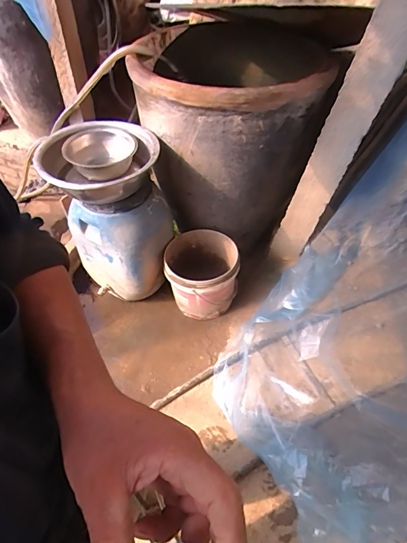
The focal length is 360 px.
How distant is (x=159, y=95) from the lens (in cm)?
126.0

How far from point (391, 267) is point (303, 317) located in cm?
50.3

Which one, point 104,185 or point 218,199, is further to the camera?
point 218,199

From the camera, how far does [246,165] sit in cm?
134.1

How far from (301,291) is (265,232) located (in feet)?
1.099

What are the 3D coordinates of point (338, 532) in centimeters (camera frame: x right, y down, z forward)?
(31.4, 60.9, 84.7)

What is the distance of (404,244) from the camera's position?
162.5 centimetres

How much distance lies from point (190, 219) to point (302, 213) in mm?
489

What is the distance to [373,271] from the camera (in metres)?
1.658

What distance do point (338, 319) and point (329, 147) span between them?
67.4cm

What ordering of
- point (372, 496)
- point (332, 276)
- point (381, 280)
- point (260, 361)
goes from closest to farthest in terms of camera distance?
point (372, 496), point (260, 361), point (332, 276), point (381, 280)

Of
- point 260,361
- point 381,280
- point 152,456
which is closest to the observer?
point 152,456

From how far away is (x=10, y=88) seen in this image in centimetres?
195.3

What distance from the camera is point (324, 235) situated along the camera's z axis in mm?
1540

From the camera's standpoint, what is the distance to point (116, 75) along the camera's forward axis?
7.235 feet

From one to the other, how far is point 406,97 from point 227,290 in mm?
1079

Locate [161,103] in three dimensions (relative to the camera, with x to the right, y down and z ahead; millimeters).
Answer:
(-147, -586, 1266)

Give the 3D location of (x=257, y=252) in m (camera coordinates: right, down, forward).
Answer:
(0.264, -0.091, 1.783)

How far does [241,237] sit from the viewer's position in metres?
1.729

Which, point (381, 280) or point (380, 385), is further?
point (381, 280)

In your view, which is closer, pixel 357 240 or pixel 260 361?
pixel 260 361

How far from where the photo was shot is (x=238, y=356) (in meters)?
1.410

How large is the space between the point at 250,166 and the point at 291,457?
0.969 m
